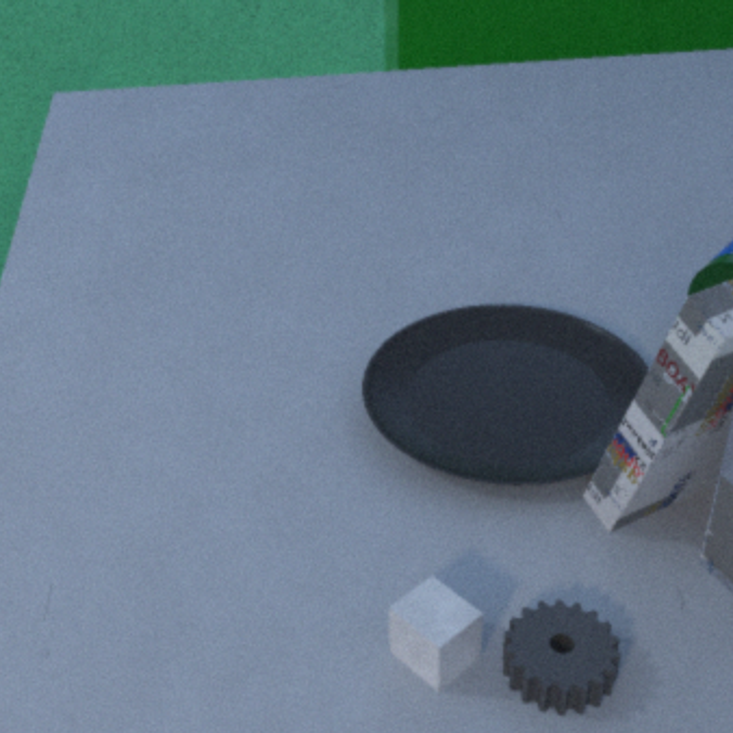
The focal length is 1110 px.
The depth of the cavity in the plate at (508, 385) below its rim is 0.01 metres.
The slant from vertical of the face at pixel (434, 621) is 90 degrees.
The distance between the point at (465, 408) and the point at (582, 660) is 0.22 metres.
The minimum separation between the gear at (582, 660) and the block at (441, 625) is 0.01 metres.
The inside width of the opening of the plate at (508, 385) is 0.19 metres.
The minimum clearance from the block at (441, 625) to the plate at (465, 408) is 0.10 metres.
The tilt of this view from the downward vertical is 53 degrees.
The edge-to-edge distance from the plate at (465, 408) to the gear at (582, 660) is 0.09 metres.
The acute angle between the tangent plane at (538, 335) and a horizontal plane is 16 degrees.
